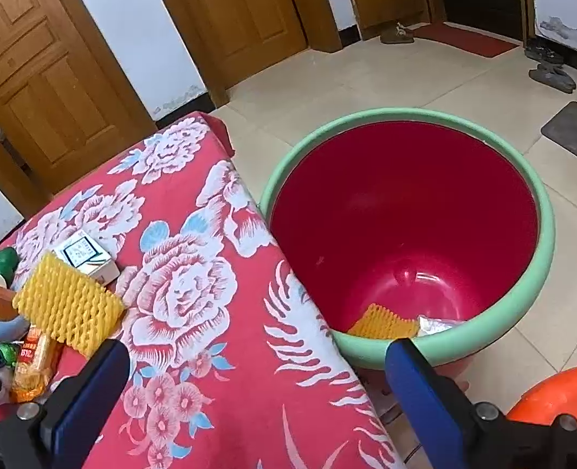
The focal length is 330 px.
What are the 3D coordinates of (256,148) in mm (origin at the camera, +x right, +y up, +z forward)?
(-134, 375, 1411)

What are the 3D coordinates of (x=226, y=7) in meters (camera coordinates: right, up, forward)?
(-0.350, 1.445, 1.725)

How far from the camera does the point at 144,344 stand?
7.90 inches

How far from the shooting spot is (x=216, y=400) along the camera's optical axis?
16.2 cm

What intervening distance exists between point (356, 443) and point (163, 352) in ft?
0.429

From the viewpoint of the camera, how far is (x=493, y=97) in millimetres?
1216

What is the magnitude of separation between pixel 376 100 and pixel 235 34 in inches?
43.14

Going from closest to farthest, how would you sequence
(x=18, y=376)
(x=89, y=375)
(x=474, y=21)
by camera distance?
(x=89, y=375) → (x=18, y=376) → (x=474, y=21)

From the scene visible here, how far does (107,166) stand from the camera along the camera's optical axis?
430 mm

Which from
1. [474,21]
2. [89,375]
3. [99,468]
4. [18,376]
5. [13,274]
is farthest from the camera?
[474,21]

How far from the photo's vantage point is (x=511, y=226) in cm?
25.1

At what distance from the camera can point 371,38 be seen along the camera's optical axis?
2050 millimetres

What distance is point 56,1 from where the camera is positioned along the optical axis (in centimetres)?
113.9

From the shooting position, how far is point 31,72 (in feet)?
4.389

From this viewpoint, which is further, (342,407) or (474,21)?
(474,21)

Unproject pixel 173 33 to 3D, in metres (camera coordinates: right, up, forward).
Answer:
(-0.584, 1.091, 1.473)

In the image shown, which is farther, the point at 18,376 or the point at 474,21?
the point at 474,21

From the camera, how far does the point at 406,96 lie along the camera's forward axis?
1379 mm

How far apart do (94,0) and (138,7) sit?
241 millimetres

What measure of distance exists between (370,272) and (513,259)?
222 millimetres

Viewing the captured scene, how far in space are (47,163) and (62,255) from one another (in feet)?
6.687

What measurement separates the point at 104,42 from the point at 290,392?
182.6cm

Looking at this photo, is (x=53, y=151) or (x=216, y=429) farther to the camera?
(x=53, y=151)
